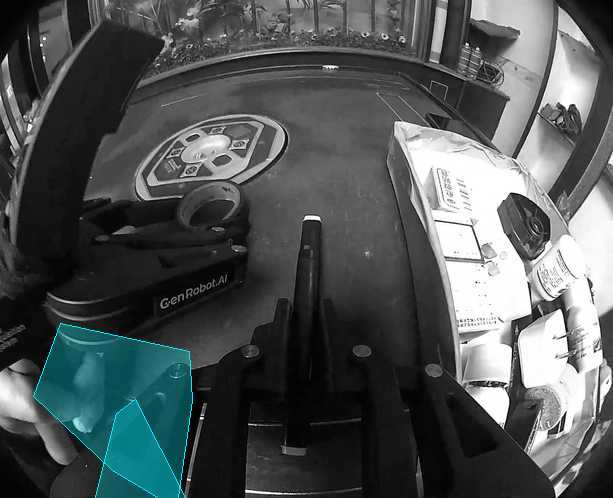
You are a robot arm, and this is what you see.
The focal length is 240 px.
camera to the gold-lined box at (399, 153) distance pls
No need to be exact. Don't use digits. fifteen centimetres
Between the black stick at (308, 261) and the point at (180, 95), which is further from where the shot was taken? the point at (180, 95)
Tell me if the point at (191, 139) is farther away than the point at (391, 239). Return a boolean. true
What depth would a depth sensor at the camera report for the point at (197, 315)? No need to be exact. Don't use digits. thirteen centimetres
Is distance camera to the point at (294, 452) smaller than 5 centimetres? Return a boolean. false
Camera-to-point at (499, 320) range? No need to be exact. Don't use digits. nine centimetres
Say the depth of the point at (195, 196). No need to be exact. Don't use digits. seventeen centimetres
